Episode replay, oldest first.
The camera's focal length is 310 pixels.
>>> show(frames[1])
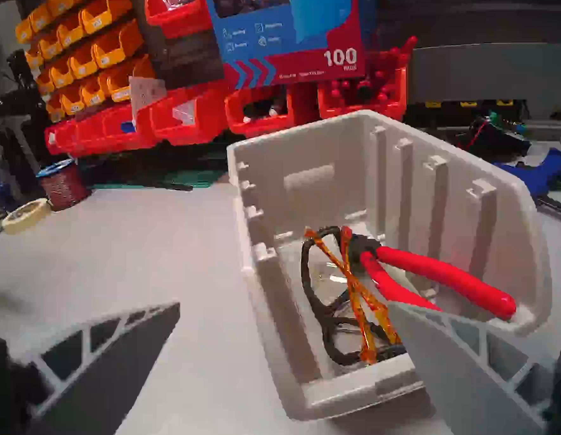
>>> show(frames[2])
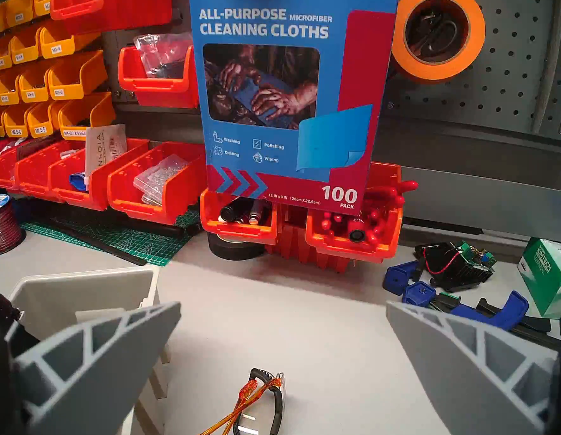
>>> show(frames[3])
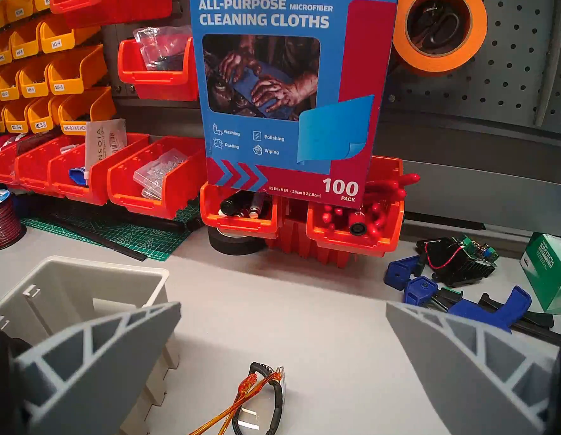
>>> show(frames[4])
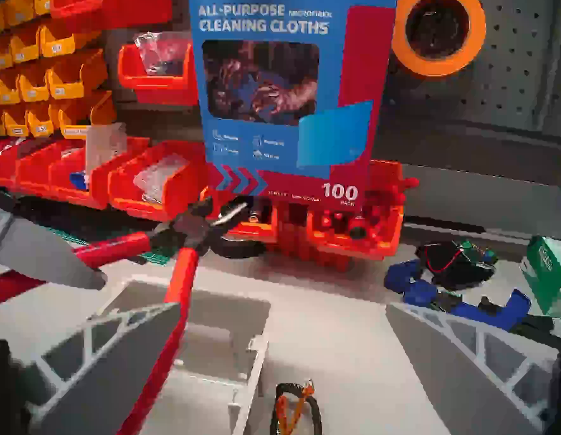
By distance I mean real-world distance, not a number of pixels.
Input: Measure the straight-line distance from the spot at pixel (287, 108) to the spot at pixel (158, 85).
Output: About 0.170 m.
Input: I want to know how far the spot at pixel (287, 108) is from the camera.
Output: About 0.288 m.
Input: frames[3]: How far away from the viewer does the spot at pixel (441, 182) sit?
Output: About 0.436 m.
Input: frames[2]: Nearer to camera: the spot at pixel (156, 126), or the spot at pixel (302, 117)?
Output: The spot at pixel (302, 117).
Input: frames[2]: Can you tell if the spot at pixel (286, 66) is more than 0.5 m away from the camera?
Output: No.
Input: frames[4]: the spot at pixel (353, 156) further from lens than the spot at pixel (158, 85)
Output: No.
